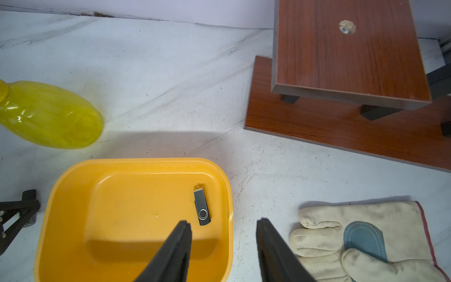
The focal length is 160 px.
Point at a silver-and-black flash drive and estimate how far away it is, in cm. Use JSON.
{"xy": [201, 208], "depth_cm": 26.3}
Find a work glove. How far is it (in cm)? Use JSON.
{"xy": [366, 244], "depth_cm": 26.3}
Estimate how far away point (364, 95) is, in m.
0.152
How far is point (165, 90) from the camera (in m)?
0.326
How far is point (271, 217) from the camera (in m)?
0.276
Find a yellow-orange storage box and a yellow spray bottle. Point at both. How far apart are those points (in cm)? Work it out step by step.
Yellow-orange storage box: pixel (122, 219), depth ≈ 26.4 cm
Yellow spray bottle: pixel (48, 114), depth ≈ 22.1 cm
Offset across the image ≈ 17.5 cm
Depth offset = 26.4 - 22.1 = 4.3 cm
Distance = √(offset across the image² + depth offset²) = √(17.5² + 4.3²) = 18.0 cm
